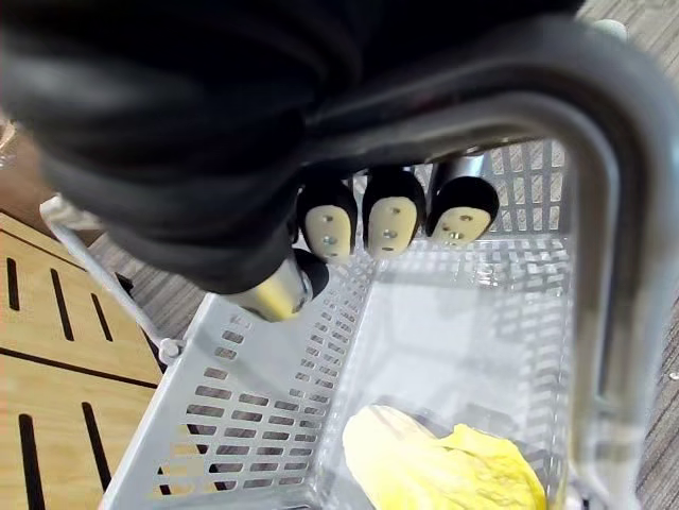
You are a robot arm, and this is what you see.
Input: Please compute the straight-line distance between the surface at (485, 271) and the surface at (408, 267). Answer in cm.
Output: My estimate is 8.2 cm.
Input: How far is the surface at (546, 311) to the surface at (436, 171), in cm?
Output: Estimated: 25.7 cm.
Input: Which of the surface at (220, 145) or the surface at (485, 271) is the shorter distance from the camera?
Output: The surface at (220, 145) is closer to the camera.
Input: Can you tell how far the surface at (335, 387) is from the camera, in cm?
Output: 35.1 cm or so.
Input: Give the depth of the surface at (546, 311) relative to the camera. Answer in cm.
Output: The camera is 29.1 cm from the surface at (546, 311).
